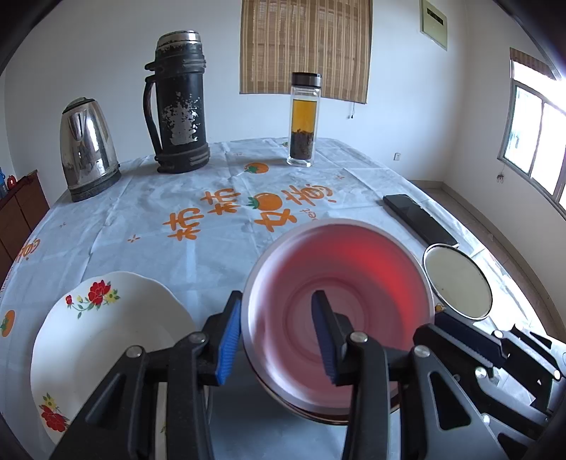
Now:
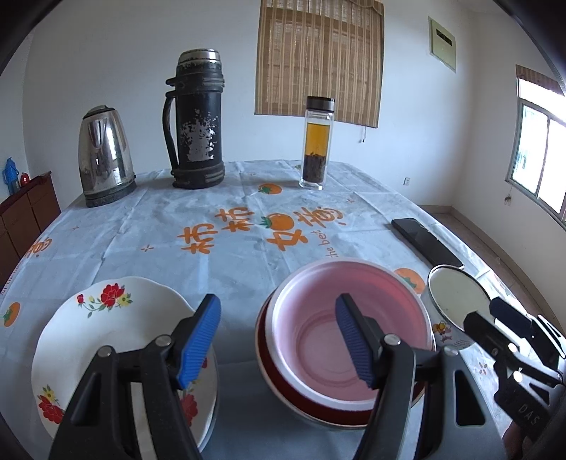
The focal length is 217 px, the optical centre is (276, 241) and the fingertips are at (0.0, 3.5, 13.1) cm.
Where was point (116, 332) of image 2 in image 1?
[106, 331]
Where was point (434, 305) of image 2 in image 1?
[430, 286]
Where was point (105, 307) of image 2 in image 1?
[94, 305]
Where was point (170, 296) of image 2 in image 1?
[156, 288]
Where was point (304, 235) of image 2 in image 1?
[293, 214]
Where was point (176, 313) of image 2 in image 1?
[163, 307]
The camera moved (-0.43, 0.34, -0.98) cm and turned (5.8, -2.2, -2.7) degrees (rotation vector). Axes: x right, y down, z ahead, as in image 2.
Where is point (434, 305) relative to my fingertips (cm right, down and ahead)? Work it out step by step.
Same point in image 1: (430, 286)
Lens distortion: too large to triangulate
Depth by eye ≈ 15.4 cm
Right of the camera ≈ 14.6 cm
Down from the camera ≈ 5.9 cm
From the fingertips = (right, down, depth) − fingertips = (14.6, 5.9, 15.4) − (0.0, 3.5, 13.1) = (14.6, 2.4, 2.3) cm
Between the fingers? no
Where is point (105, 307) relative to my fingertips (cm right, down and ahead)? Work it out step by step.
Same point in image 1: (94, 305)
Lens distortion: too large to triangulate
Depth by eye ≈ 14.6 cm
Right of the camera ≈ -15.6 cm
Down from the camera ≈ 6.0 cm
From the fingertips = (right, down, depth) − fingertips = (-15.6, 6.0, 14.6) − (0.0, 3.5, 13.1) = (-15.6, 2.5, 1.5) cm
Between the fingers? no
